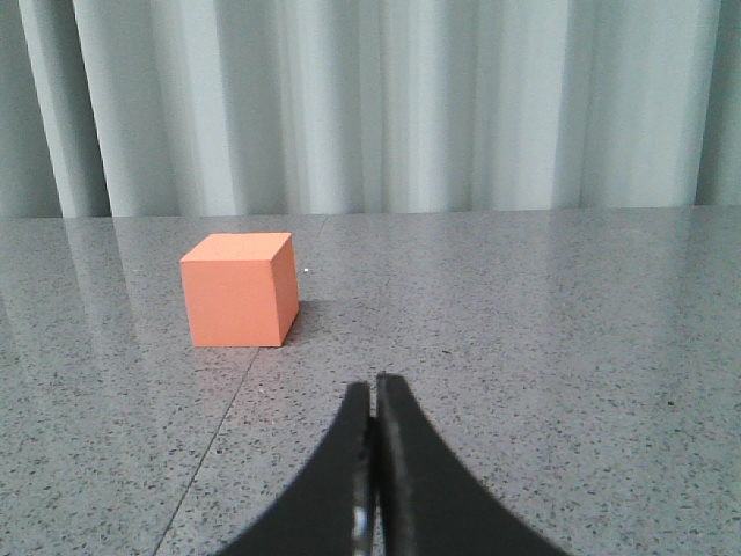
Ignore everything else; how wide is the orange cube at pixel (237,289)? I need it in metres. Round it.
around 0.08 m
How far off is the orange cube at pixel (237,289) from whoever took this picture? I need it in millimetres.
around 370 mm
